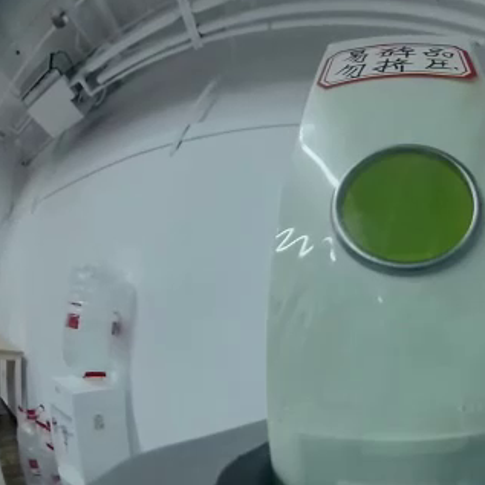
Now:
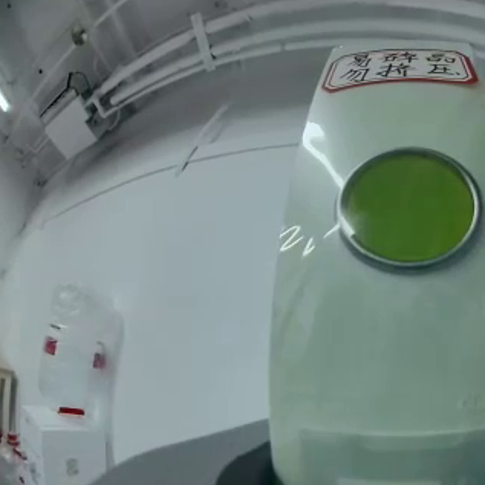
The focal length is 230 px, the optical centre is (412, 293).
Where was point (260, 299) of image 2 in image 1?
[259, 269]
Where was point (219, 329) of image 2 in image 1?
[226, 295]
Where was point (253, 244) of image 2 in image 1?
[250, 222]
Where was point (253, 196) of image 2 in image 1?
[248, 178]
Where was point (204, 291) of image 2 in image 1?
[210, 263]
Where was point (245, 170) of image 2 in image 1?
[239, 151]
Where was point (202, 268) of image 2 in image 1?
[207, 243]
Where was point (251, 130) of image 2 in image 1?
[243, 109]
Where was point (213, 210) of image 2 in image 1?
[212, 190]
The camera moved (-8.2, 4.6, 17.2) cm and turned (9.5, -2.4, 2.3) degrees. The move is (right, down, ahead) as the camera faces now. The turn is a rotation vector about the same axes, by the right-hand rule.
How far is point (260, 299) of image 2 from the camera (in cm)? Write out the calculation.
In image 1: (259, 269)
Lens distortion: too large to triangulate
Depth by eye ≈ 62.5 cm
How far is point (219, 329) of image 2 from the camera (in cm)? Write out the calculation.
In image 1: (226, 295)
Lens distortion: too large to triangulate
Depth by eye ≈ 57.5 cm
